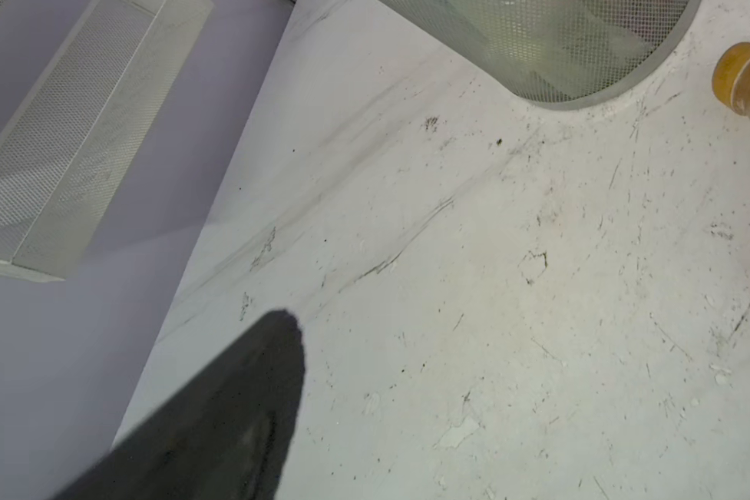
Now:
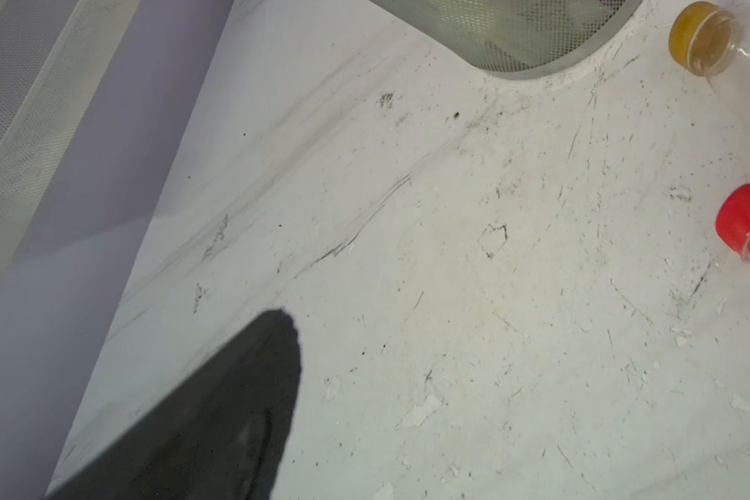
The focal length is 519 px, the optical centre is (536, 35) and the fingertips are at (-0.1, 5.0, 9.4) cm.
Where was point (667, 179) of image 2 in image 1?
[708, 216]
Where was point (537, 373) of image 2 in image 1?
[575, 402]
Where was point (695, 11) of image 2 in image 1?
[739, 51]
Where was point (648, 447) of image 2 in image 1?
[686, 484]
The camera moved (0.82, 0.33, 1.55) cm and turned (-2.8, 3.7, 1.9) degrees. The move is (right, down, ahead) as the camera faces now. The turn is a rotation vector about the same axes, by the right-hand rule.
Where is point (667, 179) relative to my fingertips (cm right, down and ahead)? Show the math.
Match in image 1: (708, 216)
Lens distortion: small
With the camera's turn undone = (708, 216) rotated by (2.8, -3.7, -1.9) degrees = (674, 180)
Disparity in x = 674 − 667 = 7 px, too small to triangulate
Depth by eye ≈ 31.5 cm
Right of the camera ≈ 7.9 cm
Down from the camera ≈ 8.2 cm
From the fingertips = (right, down, depth) − fingertips = (7.9, 8.2, 31.5) − (-0.1, 5.0, 9.4) = (8.0, 3.2, 22.1) cm
If I closed now, would that point be between the fingertips? no
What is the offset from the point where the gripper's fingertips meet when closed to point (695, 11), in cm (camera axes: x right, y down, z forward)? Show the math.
Match in image 1: (739, 51)
Lens distortion: small
With the camera's turn undone = (739, 51) rotated by (2.8, -3.7, -1.9) degrees = (701, 20)
Disparity in y = 20 − 11 = 9 px, too small to triangulate
Depth by eye ≈ 30.4 cm
Right of the camera = (x − centre x) × depth ÷ focal length = (695 − 536) × 30.4 ÷ 519 = 9.3 cm
Down from the camera = (y − centre y) × depth ÷ focal length = (11 − 35) × 30.4 ÷ 519 = -1.4 cm
From the fingertips = (right, down, depth) − fingertips = (9.3, -1.4, 30.4) − (-0.1, 5.0, 9.4) = (9.4, -6.4, 21.0) cm
If I closed now, would that point be between the fingertips? no
